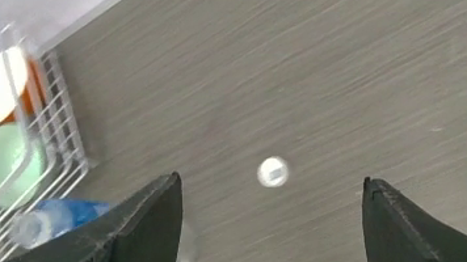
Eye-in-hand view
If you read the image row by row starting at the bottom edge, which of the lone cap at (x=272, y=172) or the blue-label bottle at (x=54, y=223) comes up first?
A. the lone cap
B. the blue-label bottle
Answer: B.
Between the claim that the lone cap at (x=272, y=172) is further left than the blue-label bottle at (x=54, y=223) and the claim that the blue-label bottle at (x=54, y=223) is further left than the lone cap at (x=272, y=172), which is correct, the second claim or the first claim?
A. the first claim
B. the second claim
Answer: B.
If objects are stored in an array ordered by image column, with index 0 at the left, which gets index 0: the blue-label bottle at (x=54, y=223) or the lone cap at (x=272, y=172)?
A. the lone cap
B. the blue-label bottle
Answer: B.
